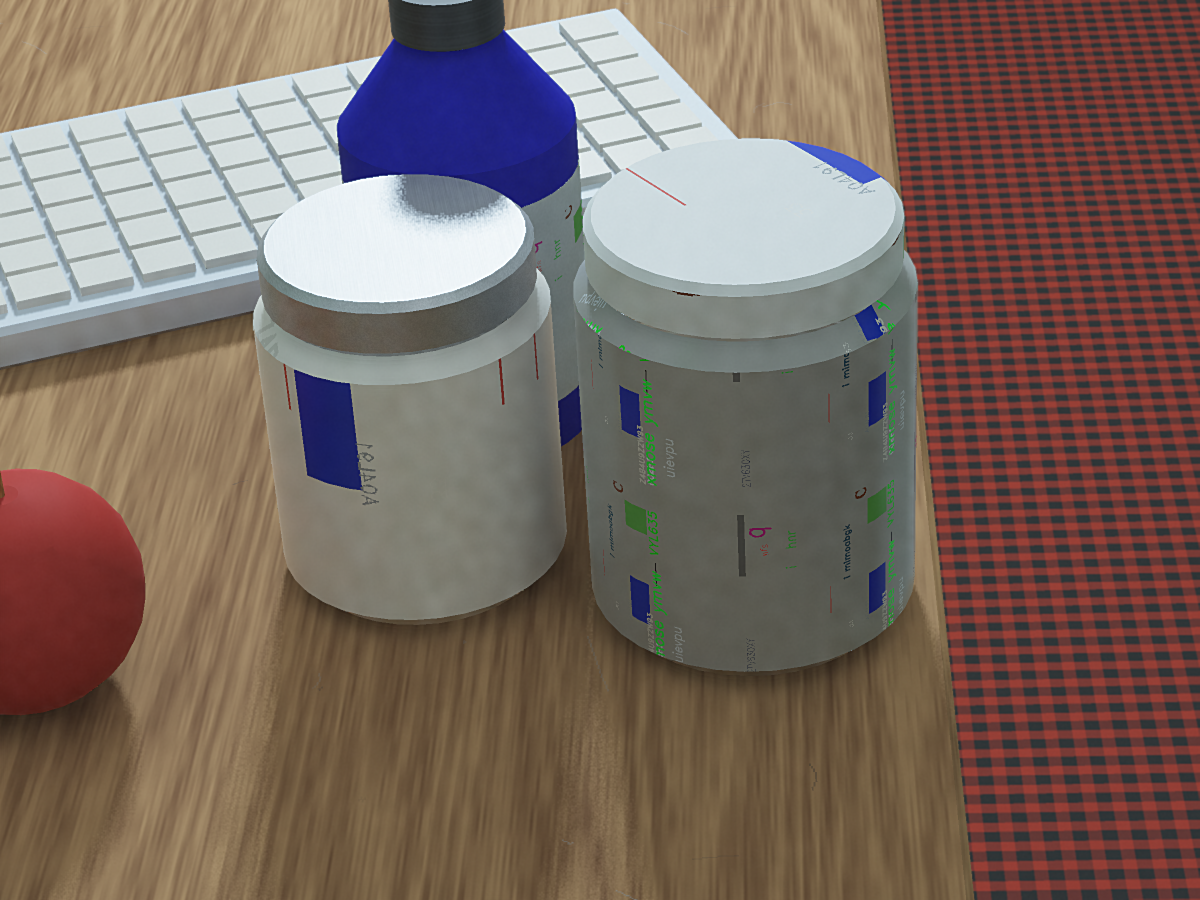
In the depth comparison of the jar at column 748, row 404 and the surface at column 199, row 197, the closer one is the jar at column 748, row 404.
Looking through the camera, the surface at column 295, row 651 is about 74cm away.
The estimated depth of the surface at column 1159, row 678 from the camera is 195cm.
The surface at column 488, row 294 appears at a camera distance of 70cm.
